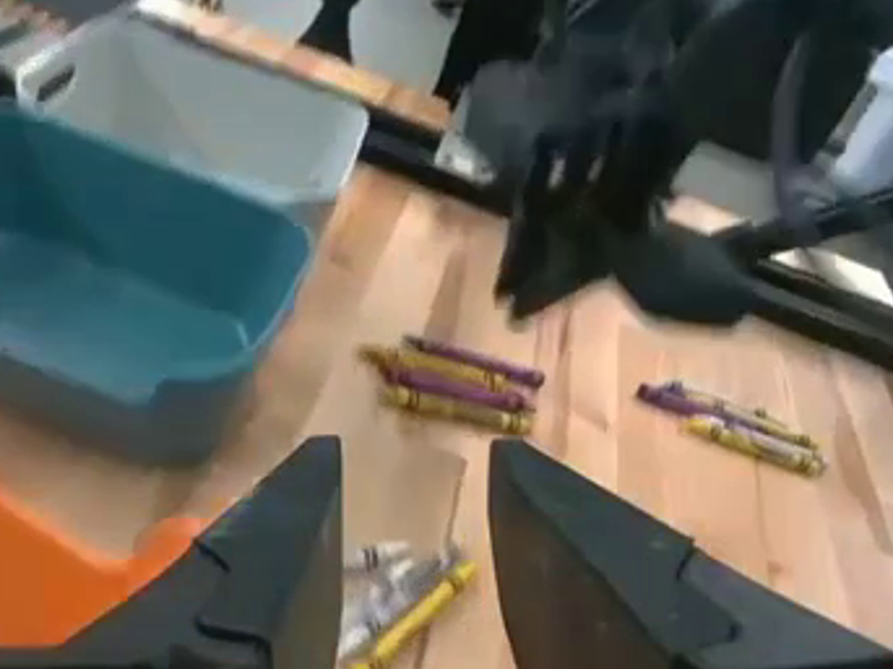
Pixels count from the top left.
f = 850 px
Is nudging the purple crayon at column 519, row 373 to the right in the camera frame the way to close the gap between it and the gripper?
no
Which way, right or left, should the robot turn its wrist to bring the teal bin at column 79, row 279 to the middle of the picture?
left
